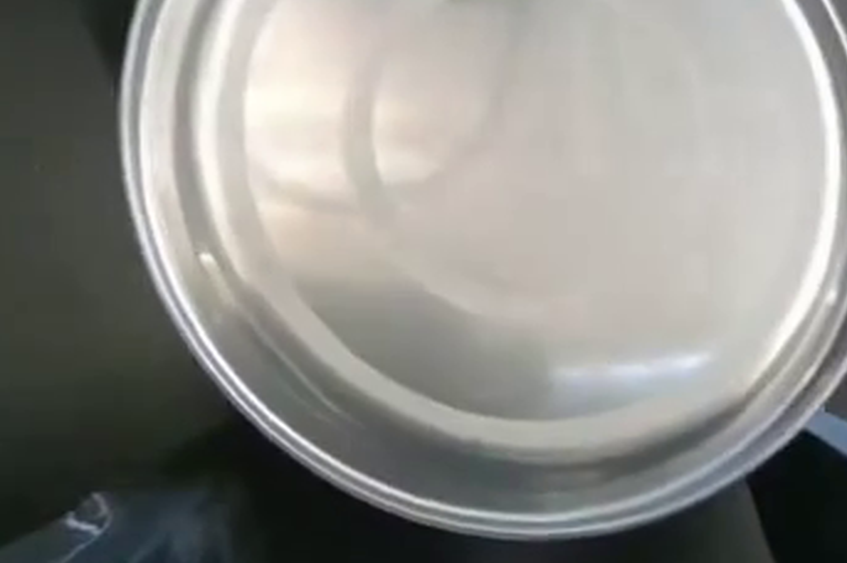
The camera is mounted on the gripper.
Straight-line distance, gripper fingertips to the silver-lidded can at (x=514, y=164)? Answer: 39 mm.
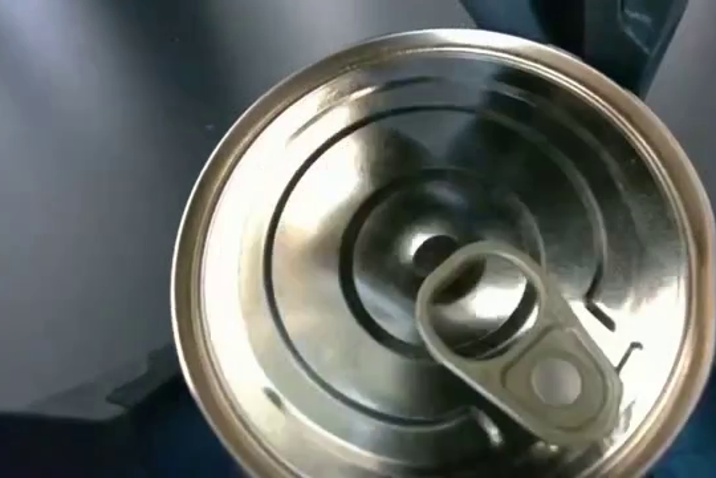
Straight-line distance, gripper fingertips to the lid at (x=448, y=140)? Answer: 45 mm.
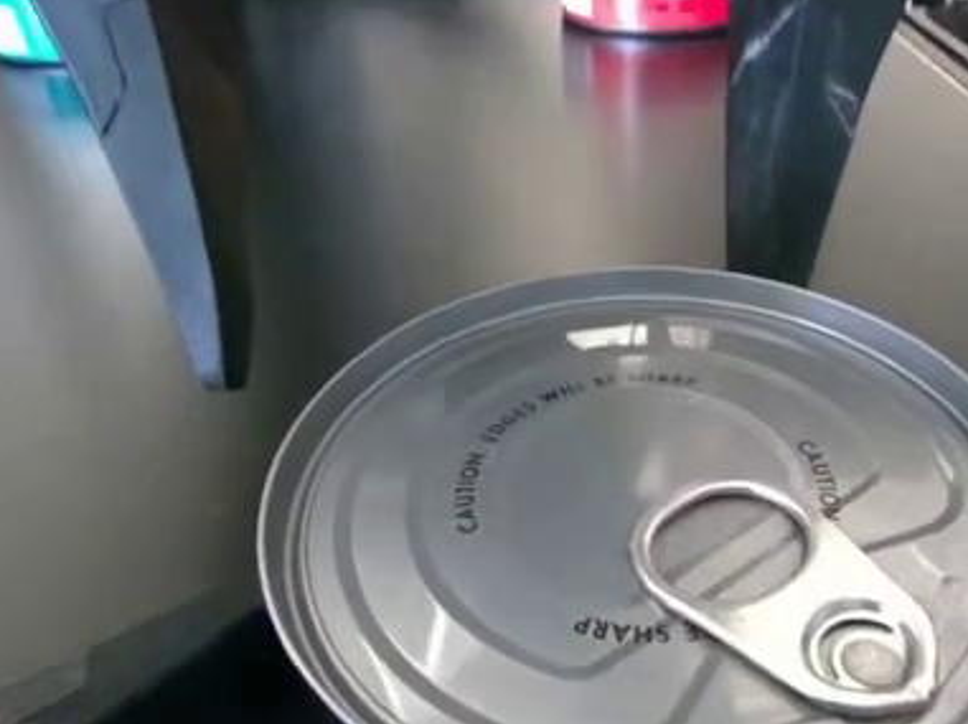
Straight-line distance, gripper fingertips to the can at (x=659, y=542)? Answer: 27 mm.
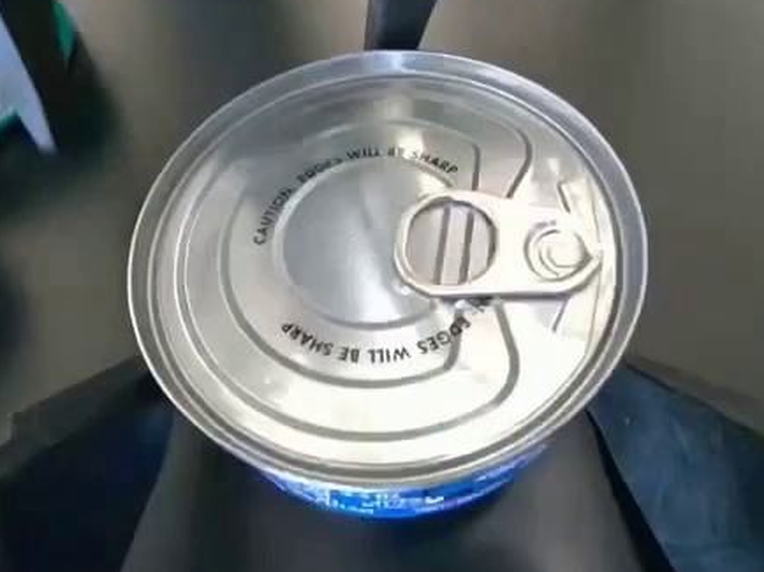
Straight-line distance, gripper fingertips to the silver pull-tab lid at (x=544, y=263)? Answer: 44 mm.
